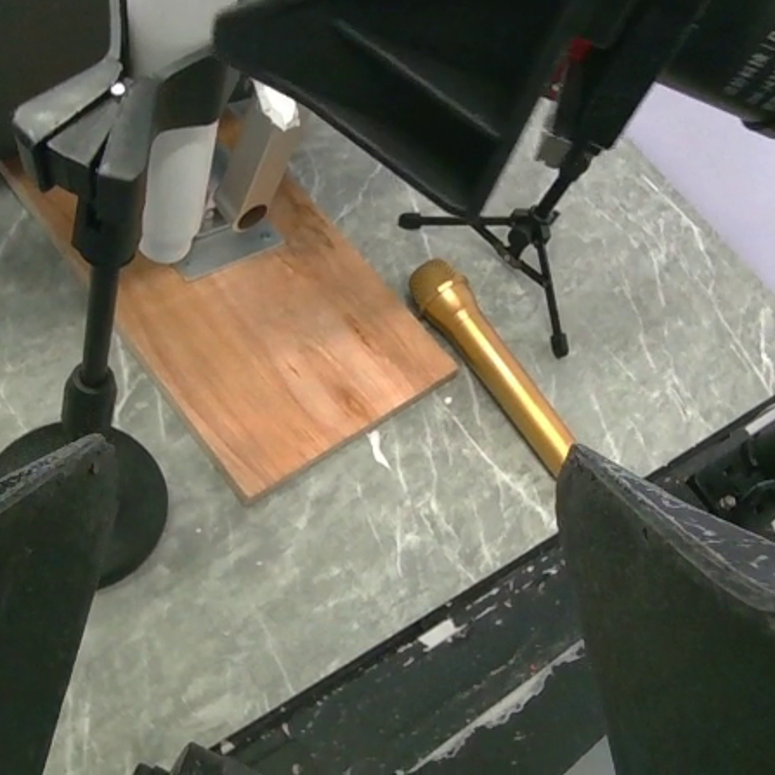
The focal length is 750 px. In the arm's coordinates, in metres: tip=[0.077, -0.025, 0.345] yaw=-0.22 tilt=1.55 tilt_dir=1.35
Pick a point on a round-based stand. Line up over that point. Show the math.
Round-based stand: pixel (141, 514)
Going straight down, the gripper lands at: (129, 754)
Offset right in the picture ≈ -0.021 m
Offset up in the picture ≈ 0.130 m
Picture right, in the arm's axes = (cos(yaw), sin(yaw)) = (cos(-0.22), sin(-0.22)) = (0.976, -0.218)
Picture up, in the arm's axes = (-sin(yaw), cos(yaw)) = (0.218, 0.976)
Move = offset right × picture right + offset up × picture up = -0.021 × (0.976, -0.218) + 0.130 × (0.218, 0.976) = (0.008, 0.131) m
New position = tip + move = (0.077, -0.025) + (0.008, 0.131) = (0.085, 0.106) m
Length of the move = √(0.008² + 0.131²) = 0.131 m
Lined up to begin with (within 0.02 m)? 0.131 ≥ 0.02, so no
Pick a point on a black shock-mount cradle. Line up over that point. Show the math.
Black shock-mount cradle: pixel (91, 125)
Going straight down, the gripper lands at: (129, 754)
Offset right in the picture ≈ -0.071 m
Offset up in the picture ≈ 0.110 m
Picture right, in the arm's axes = (cos(yaw), sin(yaw)) = (cos(-0.22), sin(-0.22)) = (0.976, -0.218)
Picture up, in the arm's axes = (-sin(yaw), cos(yaw)) = (0.218, 0.976)
Move = offset right × picture right + offset up × picture up = -0.071 × (0.976, -0.218) + 0.110 × (0.218, 0.976) = (-0.045, 0.123) m
New position = tip + move = (0.077, -0.025) + (-0.045, 0.123) = (0.032, 0.098) m
Length of the move = √((-0.045)² + 0.123²) = 0.131 m
Lined up to begin with (within 0.02 m)? 0.131 ≥ 0.02, so no
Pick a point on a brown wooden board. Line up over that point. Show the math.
Brown wooden board: pixel (285, 349)
Going straight down, the gripper lands at: (129, 754)
Offset right in the picture ≈ 0.058 m
Offset up in the picture ≈ 0.282 m
Picture right, in the arm's axes = (cos(yaw), sin(yaw)) = (cos(-0.22), sin(-0.22)) = (0.976, -0.218)
Picture up, in the arm's axes = (-sin(yaw), cos(yaw)) = (0.218, 0.976)
Move = offset right × picture right + offset up × picture up = 0.058 × (0.976, -0.218) + 0.282 × (0.218, 0.976) = (0.118, 0.263) m
New position = tip + move = (0.077, -0.025) + (0.118, 0.263) = (0.195, 0.238) m
Length of the move = √(0.118² + 0.263²) = 0.288 m
Lined up to begin with (within 0.02 m)? 0.288 ≥ 0.02, so no
